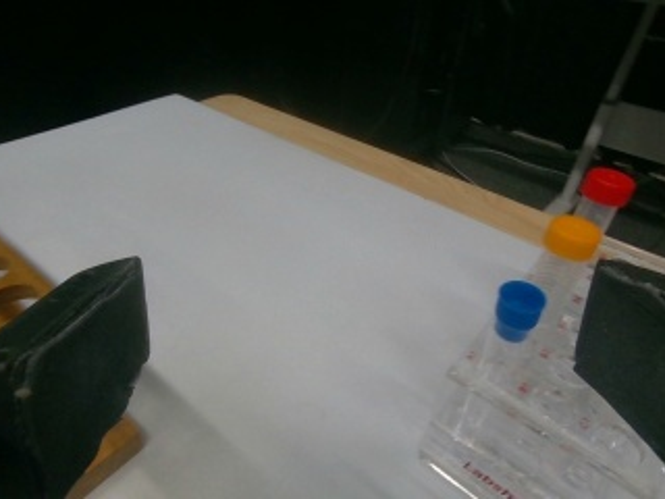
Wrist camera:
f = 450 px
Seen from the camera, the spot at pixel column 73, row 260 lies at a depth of 34.0 centimeters.
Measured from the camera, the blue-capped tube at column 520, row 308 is 16.2 centimeters away.
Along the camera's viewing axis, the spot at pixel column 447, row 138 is 189.0 centimeters out.
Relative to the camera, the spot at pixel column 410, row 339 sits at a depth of 30.1 centimeters.
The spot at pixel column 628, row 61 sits 138.0 centimeters from the camera.
